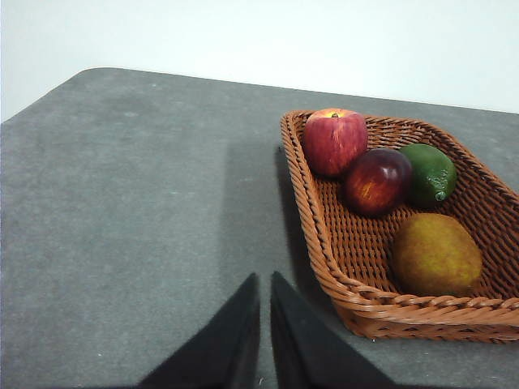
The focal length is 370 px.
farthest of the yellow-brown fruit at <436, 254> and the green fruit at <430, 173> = The green fruit
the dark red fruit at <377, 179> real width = 56mm
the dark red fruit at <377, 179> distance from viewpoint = 325mm
